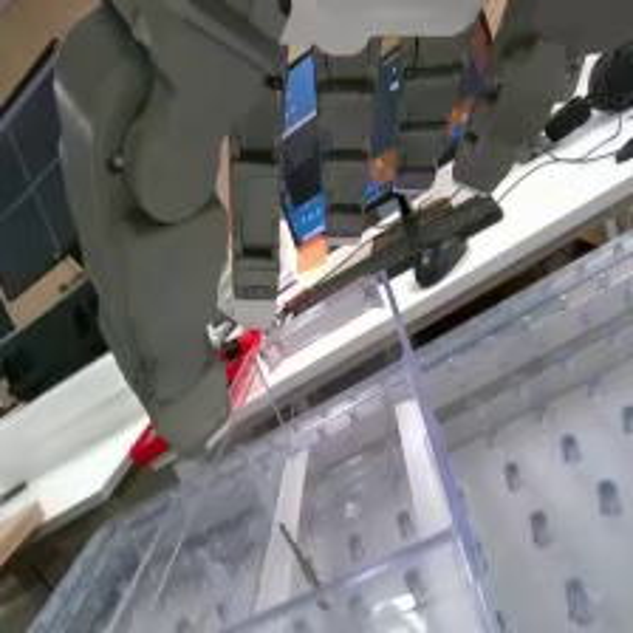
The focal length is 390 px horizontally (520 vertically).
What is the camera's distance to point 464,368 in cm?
25.6

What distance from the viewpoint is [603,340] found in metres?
0.236

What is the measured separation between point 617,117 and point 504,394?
2.522 feet

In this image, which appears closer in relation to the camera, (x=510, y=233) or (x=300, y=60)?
(x=510, y=233)

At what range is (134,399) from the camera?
95.5cm

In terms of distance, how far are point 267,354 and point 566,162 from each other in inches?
27.46

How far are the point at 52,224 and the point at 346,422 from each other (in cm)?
111.5

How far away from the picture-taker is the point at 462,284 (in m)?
0.561

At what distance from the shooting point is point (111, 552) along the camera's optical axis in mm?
315

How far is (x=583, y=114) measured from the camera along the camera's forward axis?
0.791 m

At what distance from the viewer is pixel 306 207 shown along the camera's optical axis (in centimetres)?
97.5

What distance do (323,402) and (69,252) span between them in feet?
3.468

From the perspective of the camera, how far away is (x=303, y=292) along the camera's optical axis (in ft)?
3.302

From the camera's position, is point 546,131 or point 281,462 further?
point 546,131

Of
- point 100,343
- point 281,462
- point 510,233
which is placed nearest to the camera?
point 281,462

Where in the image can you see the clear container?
[428, 411]

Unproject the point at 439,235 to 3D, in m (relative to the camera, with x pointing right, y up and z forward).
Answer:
(0.222, 0.111, 0.722)

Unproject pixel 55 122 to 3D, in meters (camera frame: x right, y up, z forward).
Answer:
(-0.675, 0.368, 0.975)
